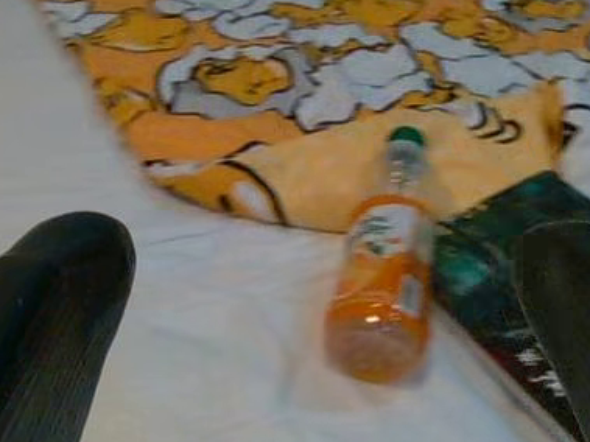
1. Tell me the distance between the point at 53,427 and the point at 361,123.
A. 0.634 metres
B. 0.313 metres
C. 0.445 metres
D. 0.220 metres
C
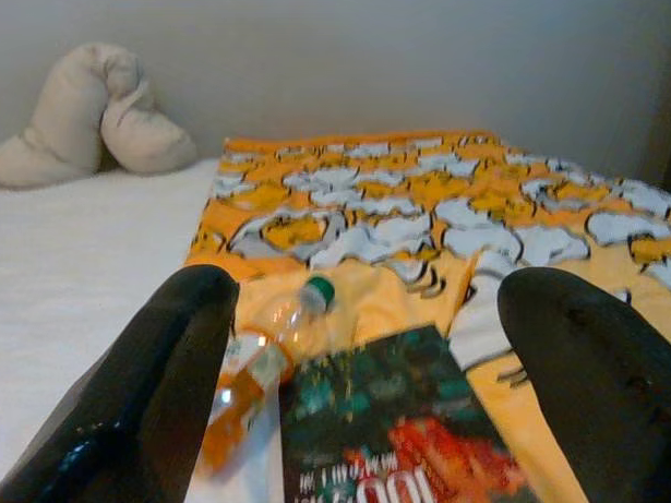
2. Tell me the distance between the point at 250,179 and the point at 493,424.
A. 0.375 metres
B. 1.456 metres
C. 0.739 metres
C
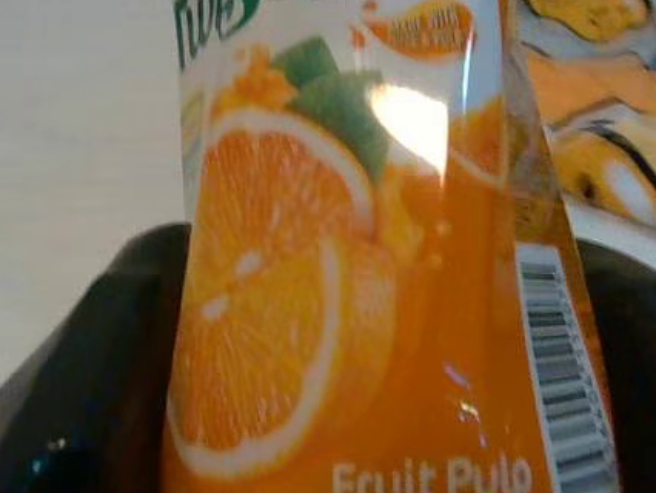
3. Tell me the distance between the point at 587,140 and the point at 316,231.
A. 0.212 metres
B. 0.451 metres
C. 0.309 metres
C
